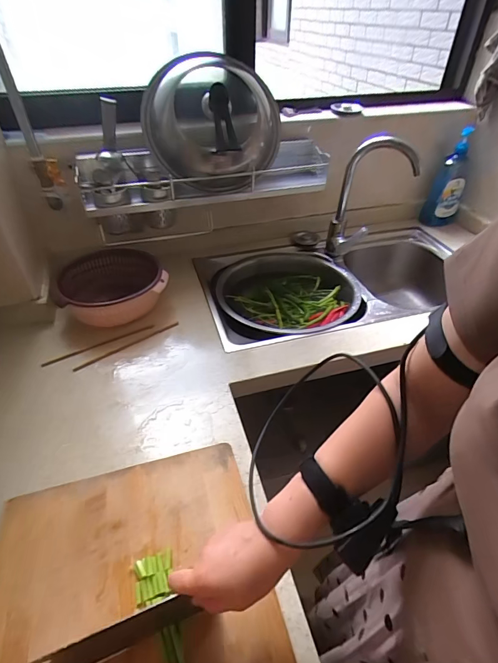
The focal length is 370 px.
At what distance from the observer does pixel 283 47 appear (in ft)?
6.988

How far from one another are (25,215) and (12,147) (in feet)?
0.476

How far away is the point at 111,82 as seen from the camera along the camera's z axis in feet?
6.676

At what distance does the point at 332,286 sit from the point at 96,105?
2.353 ft

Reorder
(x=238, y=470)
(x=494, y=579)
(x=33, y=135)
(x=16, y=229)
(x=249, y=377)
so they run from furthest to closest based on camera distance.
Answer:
(x=16, y=229), (x=33, y=135), (x=249, y=377), (x=238, y=470), (x=494, y=579)

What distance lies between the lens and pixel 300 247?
1.121m

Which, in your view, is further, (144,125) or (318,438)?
(318,438)

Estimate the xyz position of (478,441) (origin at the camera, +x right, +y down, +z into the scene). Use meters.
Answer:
(0.144, 0.069, 0.232)

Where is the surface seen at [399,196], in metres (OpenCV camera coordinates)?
(0.472, -0.423, 1.164)

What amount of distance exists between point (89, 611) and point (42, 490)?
181 mm

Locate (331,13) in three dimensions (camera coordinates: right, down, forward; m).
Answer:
(0.310, -1.198, 1.393)

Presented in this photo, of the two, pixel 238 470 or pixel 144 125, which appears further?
pixel 144 125

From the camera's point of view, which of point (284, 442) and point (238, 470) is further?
point (284, 442)

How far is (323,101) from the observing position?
973 mm

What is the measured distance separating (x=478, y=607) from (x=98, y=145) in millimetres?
1013

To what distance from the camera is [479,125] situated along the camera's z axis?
1.019 m

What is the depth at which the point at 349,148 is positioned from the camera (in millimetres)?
973

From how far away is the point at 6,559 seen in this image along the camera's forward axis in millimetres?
467

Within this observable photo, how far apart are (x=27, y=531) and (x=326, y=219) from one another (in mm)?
1078

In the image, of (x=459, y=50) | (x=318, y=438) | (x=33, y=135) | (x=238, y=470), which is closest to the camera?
(x=238, y=470)

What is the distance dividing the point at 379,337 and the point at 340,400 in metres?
0.641

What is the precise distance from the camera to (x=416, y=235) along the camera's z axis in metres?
1.156

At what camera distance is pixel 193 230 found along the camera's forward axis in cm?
97.7
